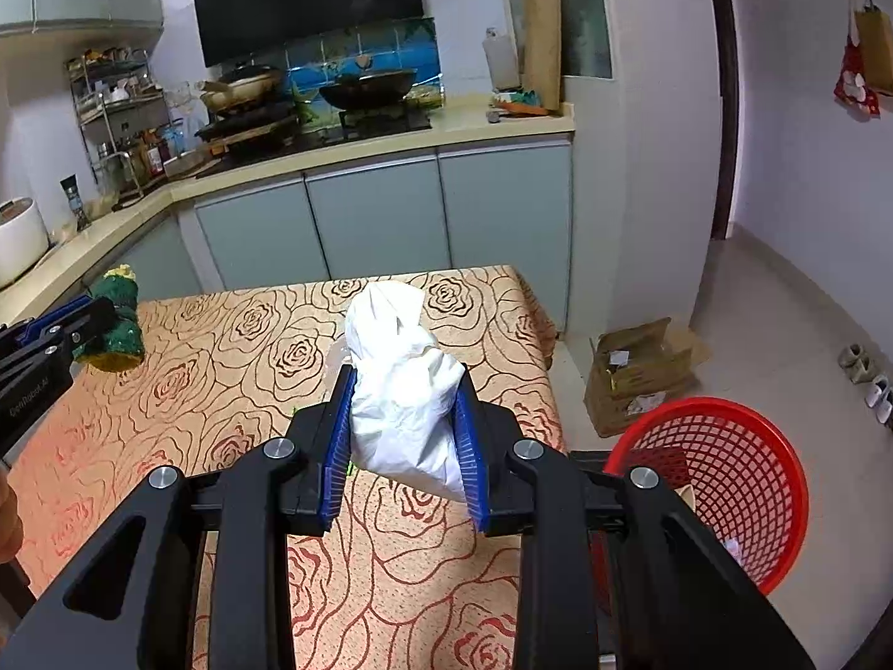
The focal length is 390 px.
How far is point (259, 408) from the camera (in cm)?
35.3
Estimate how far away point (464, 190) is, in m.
1.019
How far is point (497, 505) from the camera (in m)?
0.064
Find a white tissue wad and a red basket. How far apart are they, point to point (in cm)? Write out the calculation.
White tissue wad: pixel (405, 387), depth: about 9.9 cm
Red basket: pixel (670, 439), depth: about 28.0 cm
Difference in the image plane: about 27.9 cm
Depth difference = 28.0 - 9.9 = 18.1 cm
Total distance = sqrt(difference in the image plane^2 + depth difference^2) = sqrt(27.9^2 + 18.1^2) = 33.3 cm
